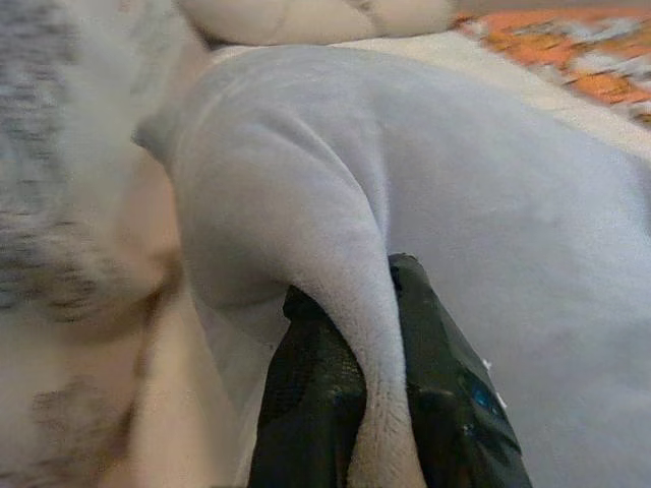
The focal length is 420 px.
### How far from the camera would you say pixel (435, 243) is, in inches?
4.5

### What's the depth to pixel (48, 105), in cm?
30.5

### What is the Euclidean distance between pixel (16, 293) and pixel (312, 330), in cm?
22.2

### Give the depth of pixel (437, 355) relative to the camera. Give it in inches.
2.5

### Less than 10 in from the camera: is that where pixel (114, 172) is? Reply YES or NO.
NO.

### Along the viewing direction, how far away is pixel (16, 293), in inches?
8.6

